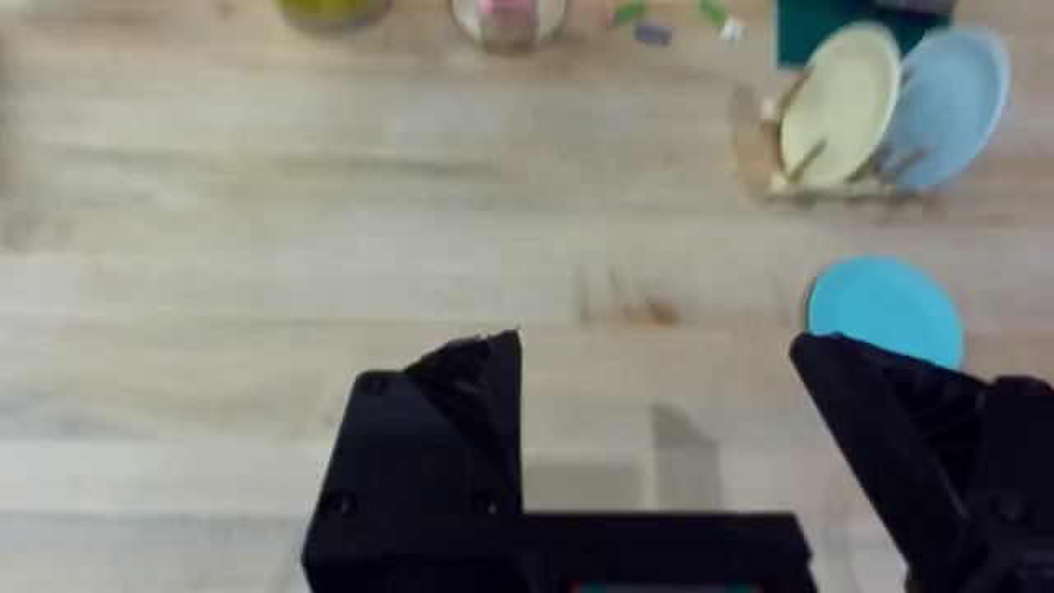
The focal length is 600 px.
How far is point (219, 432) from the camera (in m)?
0.411
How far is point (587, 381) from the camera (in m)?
0.432
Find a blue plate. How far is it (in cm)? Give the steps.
Pixel: (880, 303)
Edge pixels: (814, 285), (960, 323)
Size in pixels = √((960 - 814)² + (323 - 285)²) = 151 px
True size ≈ 11.1 cm
Depth = focal length × true size / size in pixels = 600 × 11.1 / 151 = 44.1 cm
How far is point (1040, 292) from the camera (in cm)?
46.7
